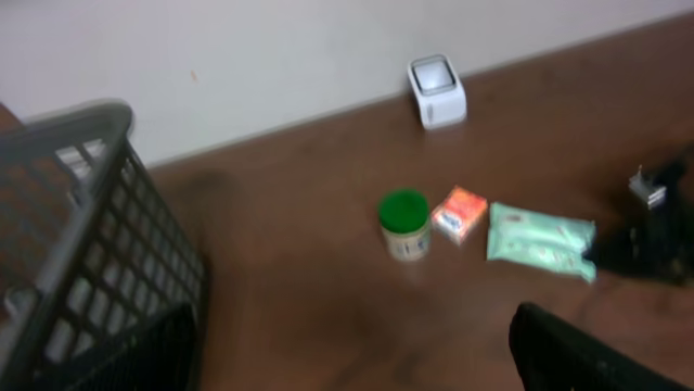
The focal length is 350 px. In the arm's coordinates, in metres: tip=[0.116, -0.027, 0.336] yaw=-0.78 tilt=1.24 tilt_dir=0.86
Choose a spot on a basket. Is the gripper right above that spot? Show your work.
Basket: at (102, 266)
Spot straight below the gripper: below the image
Gap right in the image ≈ -0.241 m
Gap up in the image ≈ 0.123 m
Image right, in the arm's axes = (cos(yaw), sin(yaw)) = (cos(-0.78), sin(-0.78)) = (0.711, -0.703)
Image up, in the arm's axes = (-sin(yaw), cos(yaw)) = (0.703, 0.711)
Move = gap right × image right + gap up × image up = -0.241 × (0.711, -0.703) + 0.123 × (0.703, 0.711) = (-0.085, 0.257) m
New position = tip + move = (0.116, -0.027) + (-0.085, 0.257) = (0.031, 0.230) m
Length of the move = √((-0.085)² + 0.257²) = 0.271 m
Lined up (within 0.02 m)? 0.271 ≥ 0.02, so no
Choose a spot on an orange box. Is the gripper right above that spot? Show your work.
Orange box: at (457, 215)
Spot straight below the gripper: below the image
Gap right in the image ≈ 0.096 m
Gap up in the image ≈ 0.292 m
Image right, in the arm's axes = (cos(yaw), sin(yaw)) = (cos(-0.78), sin(-0.78)) = (0.711, -0.703)
Image up, in the arm's axes = (-sin(yaw), cos(yaw)) = (0.703, 0.711)
Move = gap right × image right + gap up × image up = 0.096 × (0.711, -0.703) + 0.292 × (0.703, 0.711) = (0.274, 0.140) m
New position = tip + move = (0.116, -0.027) + (0.274, 0.140) = (0.390, 0.113) m
Length of the move = √(0.274² + 0.140²) = 0.308 m
Lined up (within 0.02 m)? 0.308 ≥ 0.02, so no
